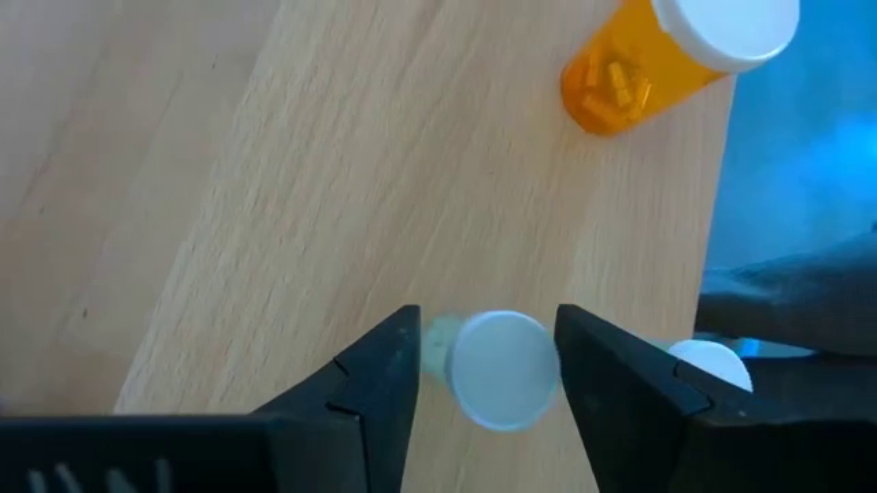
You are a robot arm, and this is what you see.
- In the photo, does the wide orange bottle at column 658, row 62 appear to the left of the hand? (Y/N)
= N
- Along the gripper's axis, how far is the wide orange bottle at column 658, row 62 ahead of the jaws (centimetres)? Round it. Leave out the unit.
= 5
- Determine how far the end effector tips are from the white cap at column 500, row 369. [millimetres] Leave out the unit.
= 16
